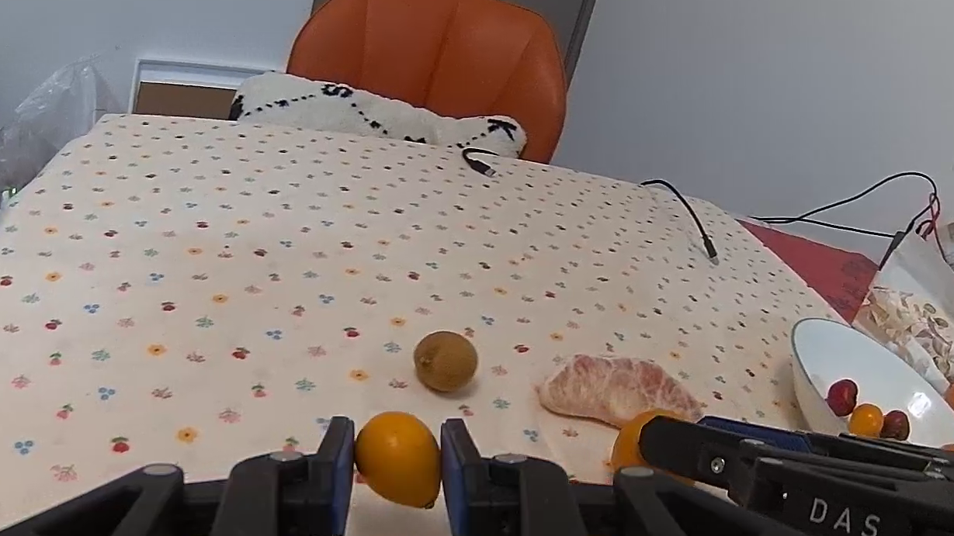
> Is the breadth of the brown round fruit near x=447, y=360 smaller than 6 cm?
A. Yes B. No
A
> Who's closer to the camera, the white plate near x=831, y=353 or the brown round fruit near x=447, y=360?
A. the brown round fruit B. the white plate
A
